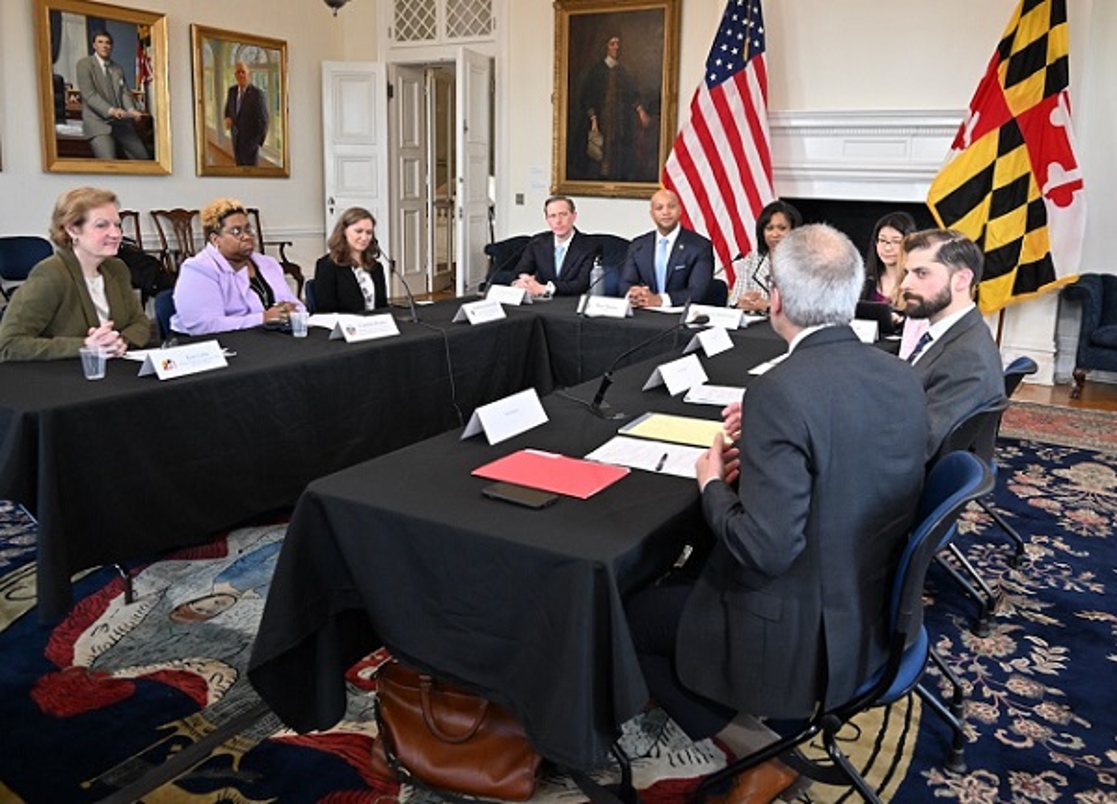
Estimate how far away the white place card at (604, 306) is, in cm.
437.9
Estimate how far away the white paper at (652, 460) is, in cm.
210.2
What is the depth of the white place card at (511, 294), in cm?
469.9
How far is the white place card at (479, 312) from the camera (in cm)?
420.3
